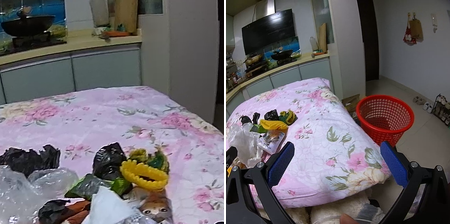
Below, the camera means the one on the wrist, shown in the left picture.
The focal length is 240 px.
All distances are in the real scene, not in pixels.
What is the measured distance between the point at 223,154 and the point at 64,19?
5.191 feet

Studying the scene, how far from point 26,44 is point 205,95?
104.8 cm

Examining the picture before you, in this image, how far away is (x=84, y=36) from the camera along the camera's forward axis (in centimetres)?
159.7

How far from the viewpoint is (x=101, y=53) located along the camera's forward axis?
126.7 centimetres

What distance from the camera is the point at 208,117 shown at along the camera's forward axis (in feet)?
4.31

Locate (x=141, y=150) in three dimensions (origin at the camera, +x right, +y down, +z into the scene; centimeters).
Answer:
(3.9, 5.1, 32.3)

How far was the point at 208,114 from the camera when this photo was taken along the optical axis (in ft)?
4.29

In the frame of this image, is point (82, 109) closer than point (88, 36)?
Yes

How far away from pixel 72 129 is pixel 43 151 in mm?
157

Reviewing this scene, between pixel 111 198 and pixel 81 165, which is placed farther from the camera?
pixel 81 165

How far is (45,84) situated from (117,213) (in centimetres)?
115.3

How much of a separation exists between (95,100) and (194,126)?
0.26 metres

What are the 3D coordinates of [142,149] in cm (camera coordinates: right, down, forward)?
(4.1, 5.1, 32.5)

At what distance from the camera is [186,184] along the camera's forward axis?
0.29m

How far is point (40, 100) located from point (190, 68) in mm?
805

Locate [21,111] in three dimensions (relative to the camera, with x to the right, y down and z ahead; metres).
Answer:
(-0.219, -0.007, 0.568)

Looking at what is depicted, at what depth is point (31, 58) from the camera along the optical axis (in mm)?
1147

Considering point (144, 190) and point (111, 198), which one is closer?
point (111, 198)

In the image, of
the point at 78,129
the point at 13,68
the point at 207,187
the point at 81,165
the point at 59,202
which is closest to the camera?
the point at 59,202

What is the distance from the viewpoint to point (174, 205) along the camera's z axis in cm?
26.2

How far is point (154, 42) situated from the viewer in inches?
47.19

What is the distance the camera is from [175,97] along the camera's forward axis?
1.19 m

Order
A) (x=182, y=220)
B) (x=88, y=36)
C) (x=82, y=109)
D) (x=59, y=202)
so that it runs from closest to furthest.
(x=59, y=202)
(x=182, y=220)
(x=82, y=109)
(x=88, y=36)
